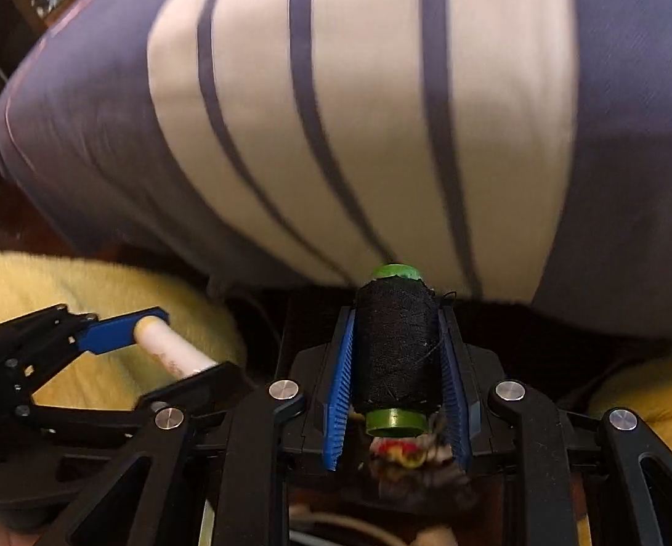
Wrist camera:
(1) How far does the camera sit from the spot at (662, 187)? Answer in a sentence.
Solution: In this image, the depth of the spot at (662, 187) is roughly 9.6 cm.
(2) Which one is closer up, the spot at (207, 37) or the spot at (158, 134)? Answer in a sentence.
Solution: Checking the spot at (207, 37) against the spot at (158, 134), the one with less depth is the spot at (207, 37).
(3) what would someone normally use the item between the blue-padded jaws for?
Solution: It's normally used for sewing or stitching fabric.
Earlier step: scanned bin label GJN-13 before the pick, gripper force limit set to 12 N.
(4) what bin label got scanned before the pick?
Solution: GJN-13
(5) Which of the spot at (572, 312) and the tube @ (172, 349) is at the front, depth-wise? Answer in a sentence.
Solution: Depth-wise, of the spot at (572, 312) and the tube @ (172, 349), the nearer is the tube @ (172, 349).
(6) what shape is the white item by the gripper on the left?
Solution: It's a slim cylinder, like a short stick or tube.
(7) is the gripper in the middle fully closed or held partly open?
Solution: It's partly open, with its jaws on either side of a spool of black thread.
(8) Could you check if the spot at (409, 52) is closer to the camera than 8.1 cm?
Solution: No.
